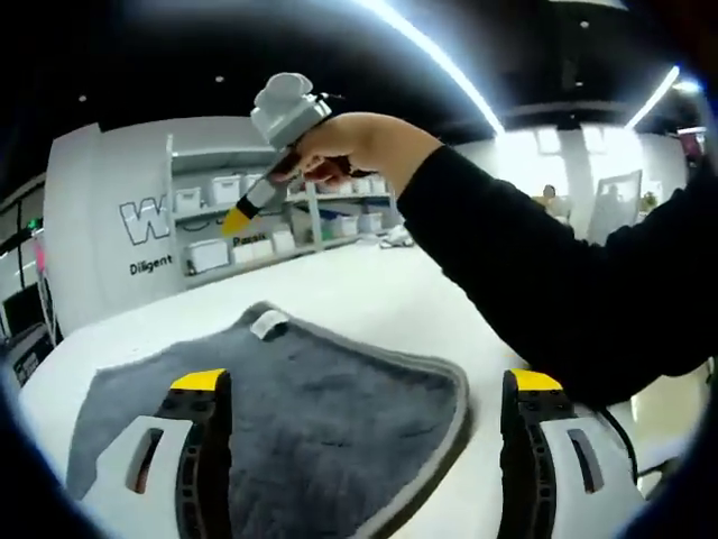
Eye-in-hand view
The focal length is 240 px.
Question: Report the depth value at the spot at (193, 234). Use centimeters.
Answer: Roughly 206.0cm from the viewpoint.

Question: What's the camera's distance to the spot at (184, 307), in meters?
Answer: Estimated at 0.538m.

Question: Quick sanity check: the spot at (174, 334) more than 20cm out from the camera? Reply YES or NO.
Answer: YES

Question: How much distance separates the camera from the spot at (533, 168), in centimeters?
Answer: It's 382.0cm away.

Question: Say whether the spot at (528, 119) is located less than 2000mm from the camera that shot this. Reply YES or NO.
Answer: NO

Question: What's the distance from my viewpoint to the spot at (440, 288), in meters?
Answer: Looks like 0.413m.

